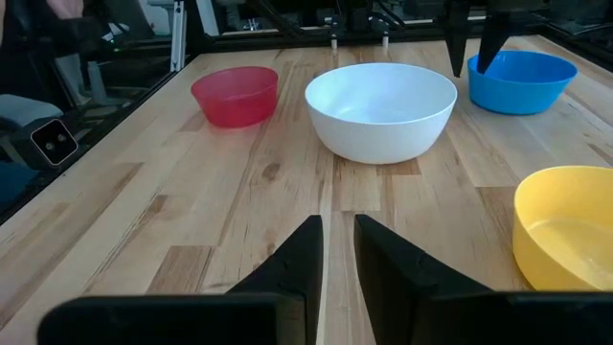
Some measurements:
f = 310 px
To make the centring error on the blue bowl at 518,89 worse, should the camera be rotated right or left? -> left
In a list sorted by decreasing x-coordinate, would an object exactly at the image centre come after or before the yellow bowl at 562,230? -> after
